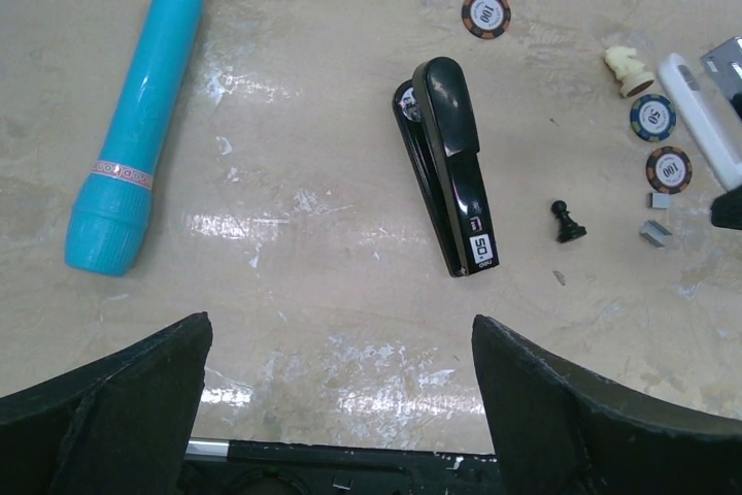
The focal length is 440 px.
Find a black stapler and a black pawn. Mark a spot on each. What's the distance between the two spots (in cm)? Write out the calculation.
Black stapler: at (449, 166), depth ≈ 28.5 cm
Black pawn: at (568, 221), depth ≈ 33.9 cm
Gap in the image plane ≈ 10.6 cm
Depth gap = 33.9 − 28.5 = 5.4 cm
Straight-line distance = √(gap in the image plane² + depth gap²) = √(10.6² + 5.4²) = 11.9 cm
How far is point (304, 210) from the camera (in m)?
0.329
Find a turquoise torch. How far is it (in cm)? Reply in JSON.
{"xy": [132, 135], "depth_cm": 28.3}
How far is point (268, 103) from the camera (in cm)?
32.8
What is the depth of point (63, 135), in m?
0.311
